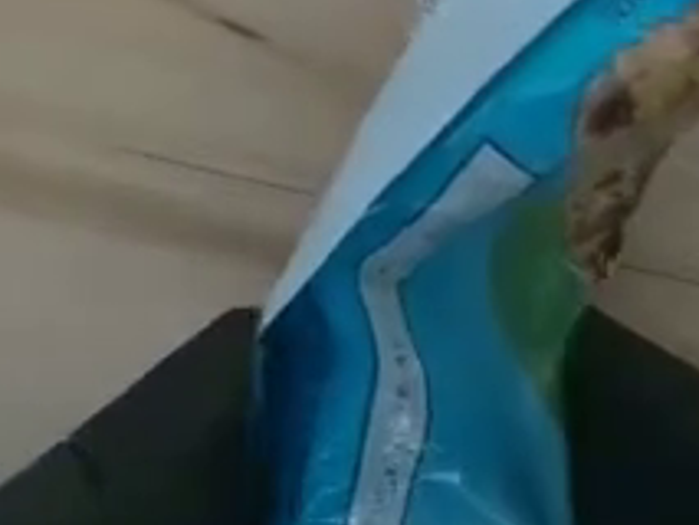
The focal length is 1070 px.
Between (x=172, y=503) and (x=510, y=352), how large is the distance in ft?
0.108

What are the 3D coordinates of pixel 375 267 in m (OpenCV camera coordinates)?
(0.002, 0.000, 0.088)

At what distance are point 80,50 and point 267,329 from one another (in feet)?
0.149

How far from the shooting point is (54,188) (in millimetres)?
120

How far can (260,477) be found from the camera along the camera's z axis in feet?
0.295

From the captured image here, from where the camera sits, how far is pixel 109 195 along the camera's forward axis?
4.70 inches

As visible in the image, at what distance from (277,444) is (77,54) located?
53mm

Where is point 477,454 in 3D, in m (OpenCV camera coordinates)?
(0.010, 0.015, 0.088)

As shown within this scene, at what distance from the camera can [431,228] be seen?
0.087 m

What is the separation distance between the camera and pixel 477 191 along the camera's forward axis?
0.086 metres

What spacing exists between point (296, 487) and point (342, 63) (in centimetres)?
4.7

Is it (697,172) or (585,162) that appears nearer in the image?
(585,162)

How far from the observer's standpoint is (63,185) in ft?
0.393

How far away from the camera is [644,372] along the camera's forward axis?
0.091 m

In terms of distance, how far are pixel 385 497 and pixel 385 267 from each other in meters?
0.018

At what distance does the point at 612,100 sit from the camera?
0.083m

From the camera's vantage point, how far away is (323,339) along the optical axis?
0.289ft

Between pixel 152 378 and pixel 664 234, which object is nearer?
pixel 152 378

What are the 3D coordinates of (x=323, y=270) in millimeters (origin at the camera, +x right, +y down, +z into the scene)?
(-2, 1, 88)
